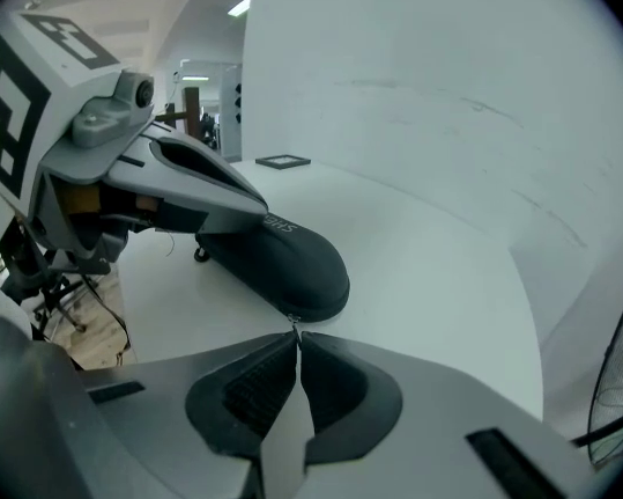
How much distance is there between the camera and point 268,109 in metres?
0.62

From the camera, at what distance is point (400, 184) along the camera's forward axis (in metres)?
0.44

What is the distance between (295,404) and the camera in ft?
0.29

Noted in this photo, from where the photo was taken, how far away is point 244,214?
0.362 feet

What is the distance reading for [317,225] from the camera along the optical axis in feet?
0.83

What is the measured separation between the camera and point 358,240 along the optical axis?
23.9 cm

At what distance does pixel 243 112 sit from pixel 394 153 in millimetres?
778

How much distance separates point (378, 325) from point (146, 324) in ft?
0.65

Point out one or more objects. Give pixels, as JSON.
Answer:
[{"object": "glasses case", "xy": [279, 263]}]

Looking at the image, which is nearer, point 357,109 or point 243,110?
point 357,109

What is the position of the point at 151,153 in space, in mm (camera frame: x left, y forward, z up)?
(91, 70, 55)

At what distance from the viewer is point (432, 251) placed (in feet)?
0.80

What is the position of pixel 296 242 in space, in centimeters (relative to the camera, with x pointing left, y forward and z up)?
(1.1, 12.8, 0.5)

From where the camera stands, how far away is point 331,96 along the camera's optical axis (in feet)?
1.47

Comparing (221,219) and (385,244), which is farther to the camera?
(385,244)

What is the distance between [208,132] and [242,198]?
17.618 ft

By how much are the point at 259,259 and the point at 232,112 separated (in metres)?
5.01

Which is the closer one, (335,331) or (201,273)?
(335,331)
